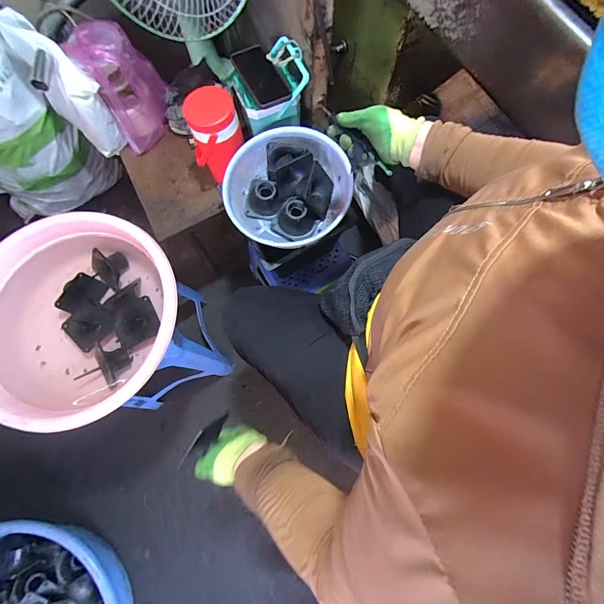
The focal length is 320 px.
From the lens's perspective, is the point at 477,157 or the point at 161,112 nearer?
the point at 477,157

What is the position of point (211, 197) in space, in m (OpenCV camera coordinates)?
(-0.233, -0.268, 0.831)

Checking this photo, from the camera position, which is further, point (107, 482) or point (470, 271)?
point (107, 482)

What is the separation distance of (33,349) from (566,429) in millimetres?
931

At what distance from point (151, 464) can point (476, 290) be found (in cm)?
120.8

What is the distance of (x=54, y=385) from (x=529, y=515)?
2.833ft

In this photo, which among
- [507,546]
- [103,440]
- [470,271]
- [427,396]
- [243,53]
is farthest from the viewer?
[103,440]

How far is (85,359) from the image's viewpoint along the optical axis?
28.22 inches

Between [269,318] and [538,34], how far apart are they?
57.8 centimetres

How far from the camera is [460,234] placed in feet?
0.770

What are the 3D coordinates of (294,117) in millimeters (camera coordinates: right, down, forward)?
(-17, -431, 756)

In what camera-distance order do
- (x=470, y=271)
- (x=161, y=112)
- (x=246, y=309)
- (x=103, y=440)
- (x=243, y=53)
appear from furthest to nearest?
(x=103, y=440)
(x=161, y=112)
(x=243, y=53)
(x=246, y=309)
(x=470, y=271)

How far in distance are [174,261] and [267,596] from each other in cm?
114.9

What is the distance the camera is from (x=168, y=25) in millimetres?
651

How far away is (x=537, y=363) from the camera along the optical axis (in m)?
0.119

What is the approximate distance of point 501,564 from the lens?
0.095 m

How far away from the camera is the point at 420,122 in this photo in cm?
45.5

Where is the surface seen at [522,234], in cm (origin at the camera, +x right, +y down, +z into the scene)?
(12.0, -3.7, 17.6)

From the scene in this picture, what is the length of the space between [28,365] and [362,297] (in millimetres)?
752

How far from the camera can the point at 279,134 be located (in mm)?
689

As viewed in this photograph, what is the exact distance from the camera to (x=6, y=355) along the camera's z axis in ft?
2.344

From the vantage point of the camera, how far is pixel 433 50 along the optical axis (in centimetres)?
79.6

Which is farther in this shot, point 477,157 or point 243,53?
point 243,53
